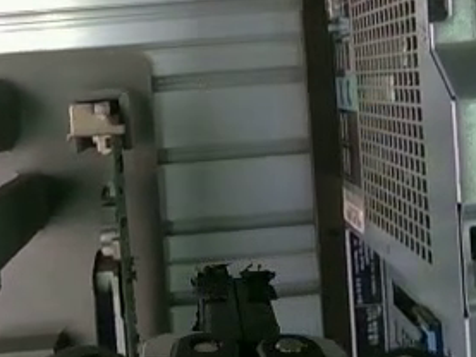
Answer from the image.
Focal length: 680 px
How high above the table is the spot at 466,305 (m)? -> 0.163 m
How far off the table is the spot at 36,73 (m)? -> 0.000 m
